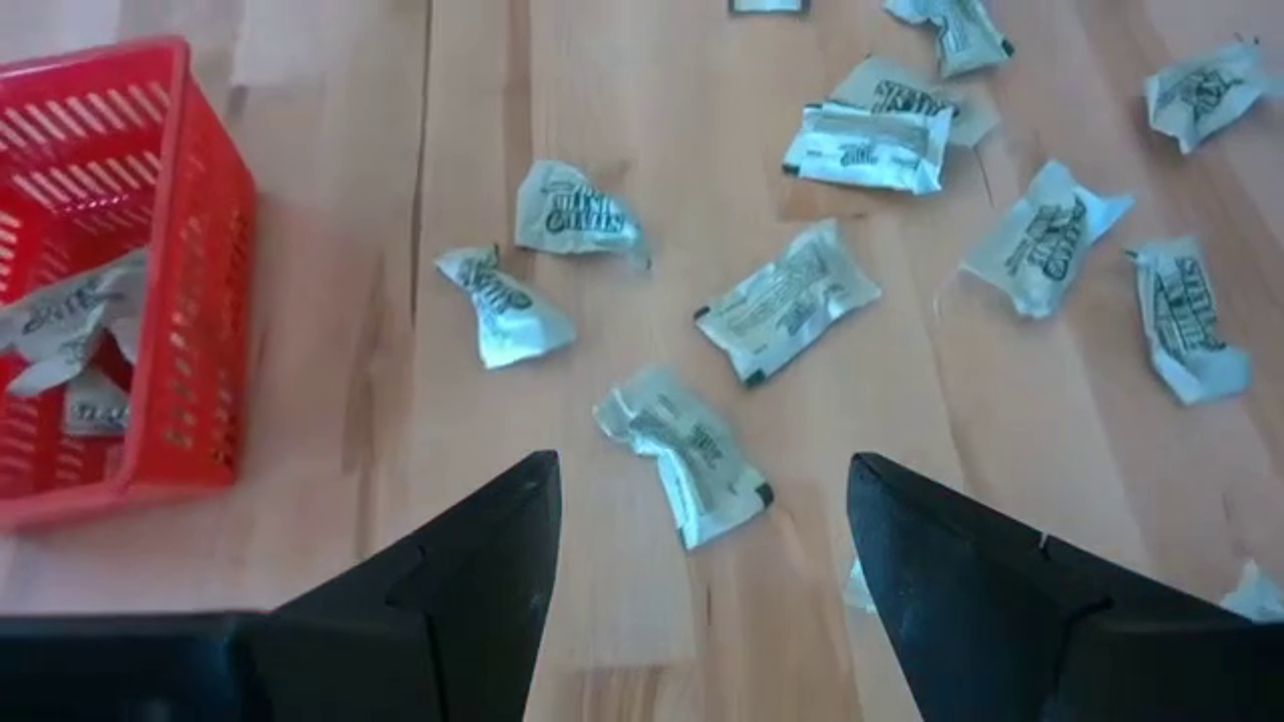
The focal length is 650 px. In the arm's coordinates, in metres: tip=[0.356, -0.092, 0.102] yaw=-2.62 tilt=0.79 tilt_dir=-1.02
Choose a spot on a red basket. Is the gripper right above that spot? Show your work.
Red basket: pixel (127, 179)
Spot straight below the gripper: (694, 565)
Error right in the image ≈ -0.211 m
Error up in the image ≈ 0.141 m
Image right, in the arm's axes = (cos(yaw), sin(yaw)) = (cos(-2.62), sin(-2.62)) = (-0.867, -0.498)
Image up, in the arm's axes = (-sin(yaw), cos(yaw)) = (0.498, -0.867)
Move = error right × image right + error up × image up = -0.211 × (-0.867, -0.498) + 0.141 × (0.498, -0.867) = (0.253, -0.017) m
New position = tip + move = (0.356, -0.092) + (0.253, -0.017) = (0.609, -0.109) m
Distance to move = √(0.253² + (-0.017)²) = 0.254 m
Lined up (within 0.02 m)? 0.254 ≥ 0.02, so no
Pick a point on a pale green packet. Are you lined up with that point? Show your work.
Pale green packet: pixel (1206, 368)
Spot straight below the gripper: (694, 565)
Error right in the image ≈ 0.158 m
Error up in the image ≈ 0.054 m
Image right, in the arm's axes = (cos(yaw), sin(yaw)) = (cos(-2.62), sin(-2.62)) = (-0.867, -0.498)
Image up, in the arm's axes = (-sin(yaw), cos(yaw)) = (0.498, -0.867)
Move = error right × image right + error up × image up = 0.158 × (-0.867, -0.498) + 0.054 × (0.498, -0.867) = (-0.110, -0.126) m
New position = tip + move = (0.356, -0.092) + (-0.110, -0.126) = (0.246, -0.218) m
Distance to move = √((-0.110)² + (-0.126)²) = 0.167 m
Lined up (within 0.02 m)? 0.167 ≥ 0.02, so no
